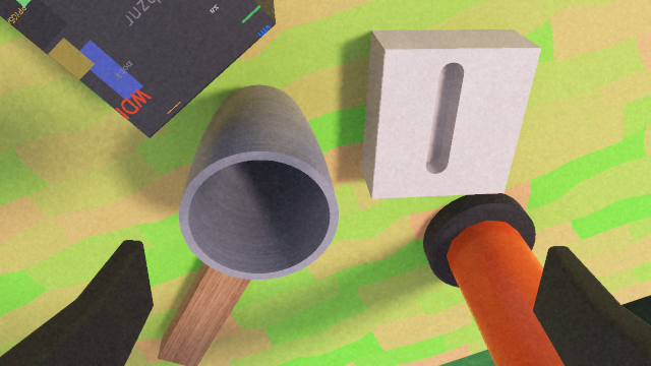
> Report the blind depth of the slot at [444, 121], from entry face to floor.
1.6 centimeters
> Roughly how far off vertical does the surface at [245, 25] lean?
90 degrees
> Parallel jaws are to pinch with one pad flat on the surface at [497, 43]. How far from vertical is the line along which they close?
89 degrees
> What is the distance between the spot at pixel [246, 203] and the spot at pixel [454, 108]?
14.7 centimeters
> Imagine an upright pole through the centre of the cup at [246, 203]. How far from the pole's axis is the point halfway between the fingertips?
6.3 centimeters
